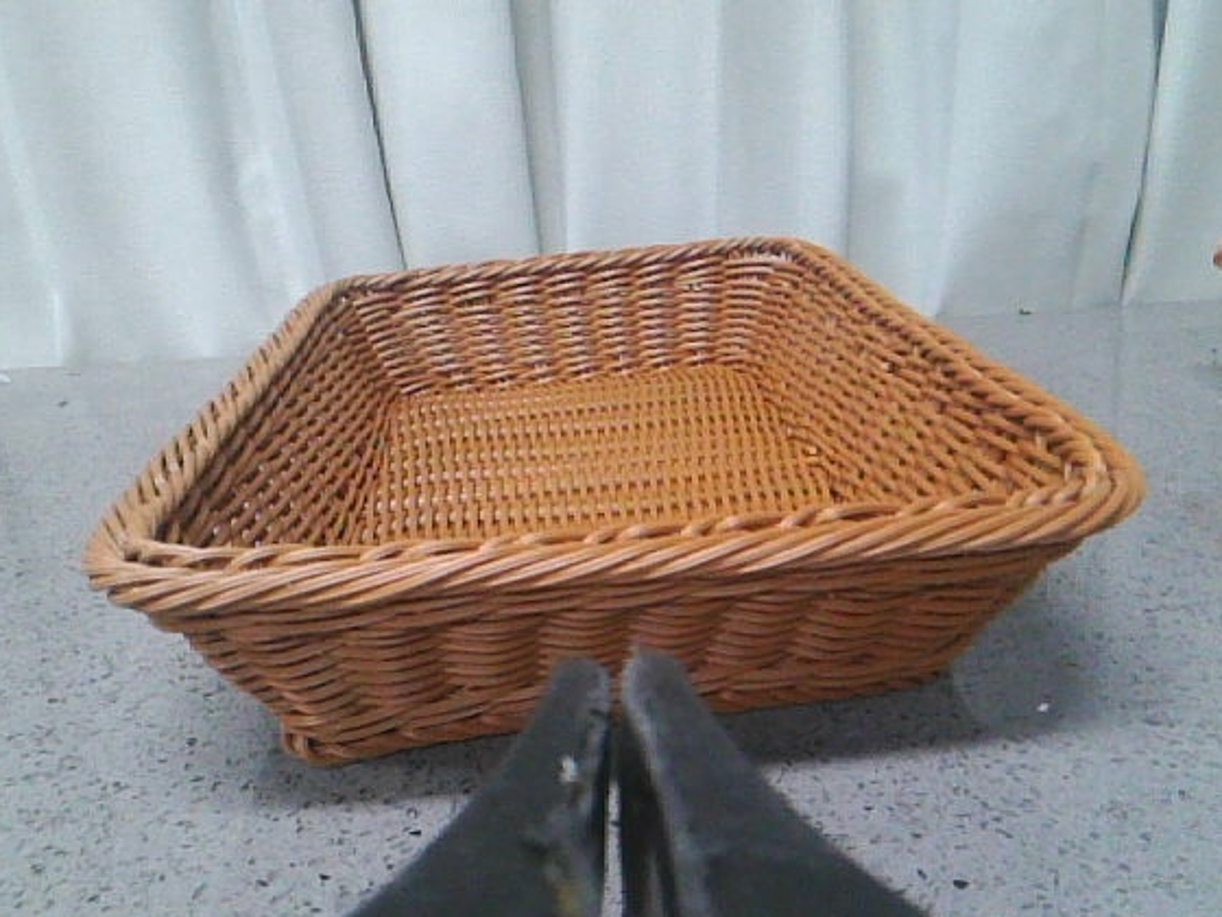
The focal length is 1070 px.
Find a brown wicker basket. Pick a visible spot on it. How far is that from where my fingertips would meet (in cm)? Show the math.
Where the fingertips would meet: at (602, 786), depth ≈ 11.6 cm
Brown wicker basket: at (708, 453), depth ≈ 41.6 cm
Ahead = object depth - fingertip depth = 41.6 - 11.6 = 30.0 cm
Right of the fingertips ≈ 4.0 cm
Down from the fingertips ≈ -4.3 cm
Total distance = sqrt(ahead^2 + right^2 + down^2) = sqrt(30.0^2 + 4.0^2 + (-4.3)^2) = 30.6 cm
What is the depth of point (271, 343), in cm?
40.8
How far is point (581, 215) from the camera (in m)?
0.64
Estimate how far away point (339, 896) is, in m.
0.23
